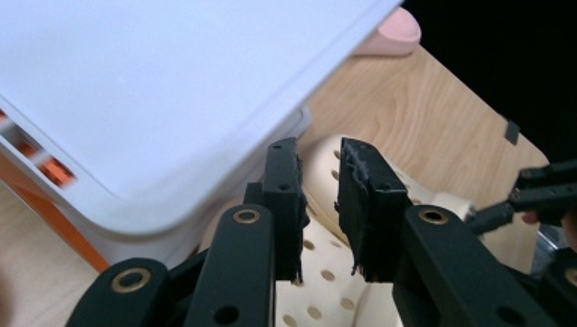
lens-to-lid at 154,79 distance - 4.8 in
